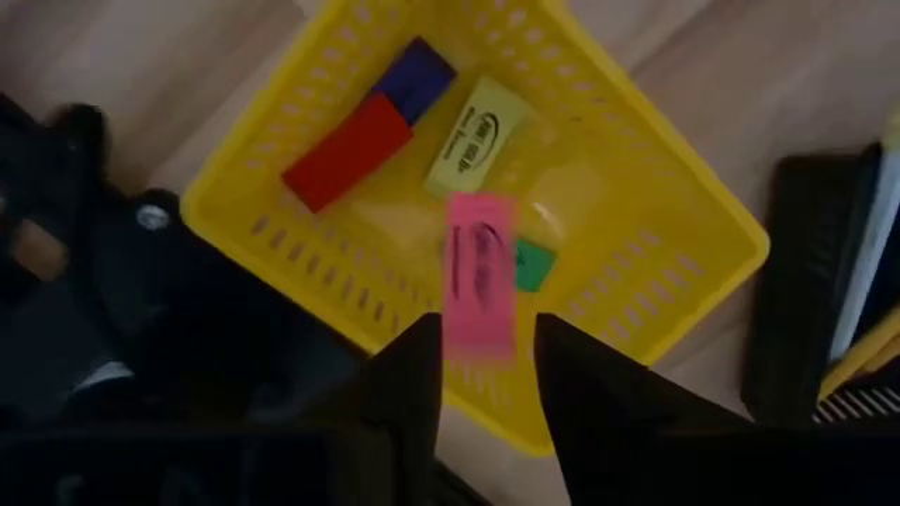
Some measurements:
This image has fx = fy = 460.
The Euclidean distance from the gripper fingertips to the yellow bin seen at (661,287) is 10cm.
